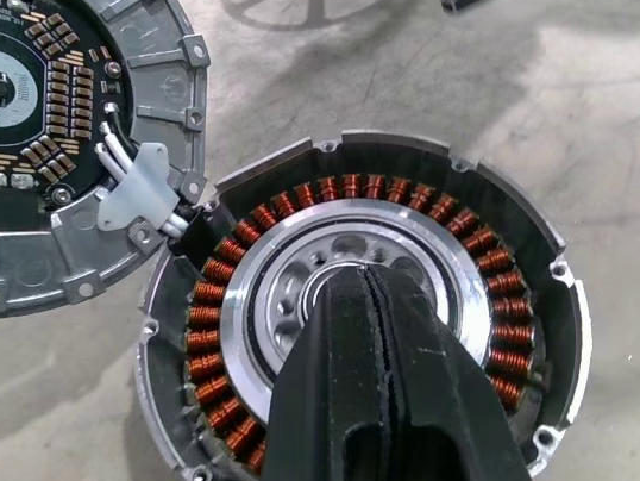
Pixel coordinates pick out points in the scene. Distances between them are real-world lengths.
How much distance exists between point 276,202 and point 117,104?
0.147ft

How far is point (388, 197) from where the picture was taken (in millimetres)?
122

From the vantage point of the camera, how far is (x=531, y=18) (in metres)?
0.18

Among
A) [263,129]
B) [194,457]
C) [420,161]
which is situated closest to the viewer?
[194,457]

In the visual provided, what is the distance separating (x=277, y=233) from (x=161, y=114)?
1.56 inches

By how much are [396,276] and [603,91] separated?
4.91 inches

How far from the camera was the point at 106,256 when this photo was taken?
0.10m

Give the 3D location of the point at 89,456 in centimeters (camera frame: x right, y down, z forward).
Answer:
(-5.9, 5.6, 11.8)

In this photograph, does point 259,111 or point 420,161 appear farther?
point 259,111

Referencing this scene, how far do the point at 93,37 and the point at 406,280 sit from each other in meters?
0.09

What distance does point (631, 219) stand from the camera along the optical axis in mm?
135

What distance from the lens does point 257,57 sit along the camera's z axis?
0.19m

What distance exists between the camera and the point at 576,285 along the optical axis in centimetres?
9.4

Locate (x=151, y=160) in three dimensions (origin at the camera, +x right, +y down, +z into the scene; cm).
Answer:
(-4.0, -1.9, 10.9)

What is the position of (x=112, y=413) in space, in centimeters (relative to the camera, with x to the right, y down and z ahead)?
(-5.5, 4.6, 12.3)

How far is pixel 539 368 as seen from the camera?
97 mm

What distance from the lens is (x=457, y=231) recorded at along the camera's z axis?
113 millimetres

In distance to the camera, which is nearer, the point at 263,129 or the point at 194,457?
the point at 194,457

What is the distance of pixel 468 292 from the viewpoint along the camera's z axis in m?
0.10

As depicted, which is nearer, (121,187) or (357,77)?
(121,187)

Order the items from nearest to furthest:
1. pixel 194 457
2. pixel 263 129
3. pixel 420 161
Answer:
pixel 194 457, pixel 420 161, pixel 263 129

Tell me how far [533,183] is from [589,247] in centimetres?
2.5
